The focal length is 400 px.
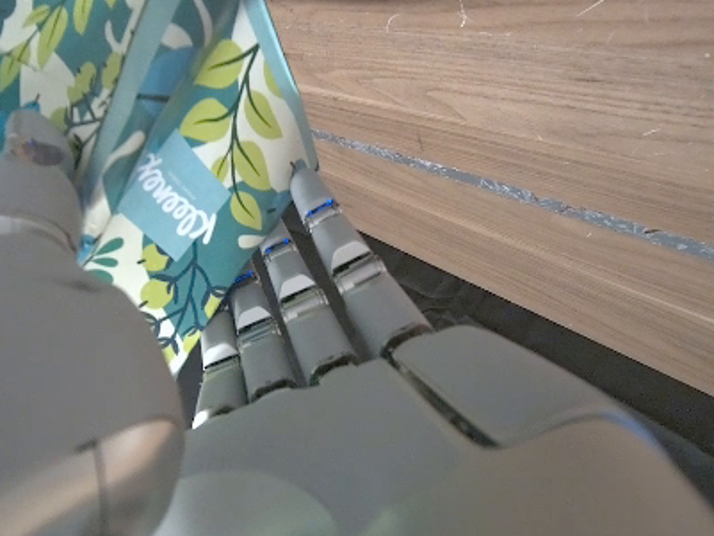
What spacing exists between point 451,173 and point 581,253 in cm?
13.7

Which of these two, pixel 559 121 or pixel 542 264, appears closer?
pixel 559 121

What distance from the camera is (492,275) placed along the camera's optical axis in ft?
1.933

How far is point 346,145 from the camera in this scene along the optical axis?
0.517 m

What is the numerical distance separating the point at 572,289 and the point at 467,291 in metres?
0.184

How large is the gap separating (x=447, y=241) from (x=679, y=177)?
0.926ft

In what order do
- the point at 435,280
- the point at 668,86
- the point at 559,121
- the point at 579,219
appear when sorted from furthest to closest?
the point at 435,280
the point at 579,219
the point at 559,121
the point at 668,86

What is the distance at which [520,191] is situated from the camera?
409 mm

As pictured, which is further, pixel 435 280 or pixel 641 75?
pixel 435 280

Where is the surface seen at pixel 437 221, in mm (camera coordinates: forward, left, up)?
(548, -94, 52)

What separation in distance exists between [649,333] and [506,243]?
0.162m

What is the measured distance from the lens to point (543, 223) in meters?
0.430

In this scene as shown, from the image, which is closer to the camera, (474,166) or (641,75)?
(641,75)

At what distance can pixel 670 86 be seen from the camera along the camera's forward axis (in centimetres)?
26.5

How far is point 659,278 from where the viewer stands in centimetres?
40.8

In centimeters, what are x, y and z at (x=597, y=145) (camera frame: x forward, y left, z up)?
(32.3, -15.7, 7.5)

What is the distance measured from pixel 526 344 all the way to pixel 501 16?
1.483ft

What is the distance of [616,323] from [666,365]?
3.01 inches

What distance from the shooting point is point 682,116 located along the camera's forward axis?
276 millimetres

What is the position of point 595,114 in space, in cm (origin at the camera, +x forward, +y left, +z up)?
(30.3, -14.5, 8.8)

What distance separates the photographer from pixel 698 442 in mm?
546

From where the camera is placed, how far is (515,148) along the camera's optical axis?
14.44 inches

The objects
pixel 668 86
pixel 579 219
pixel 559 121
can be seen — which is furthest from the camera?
pixel 579 219
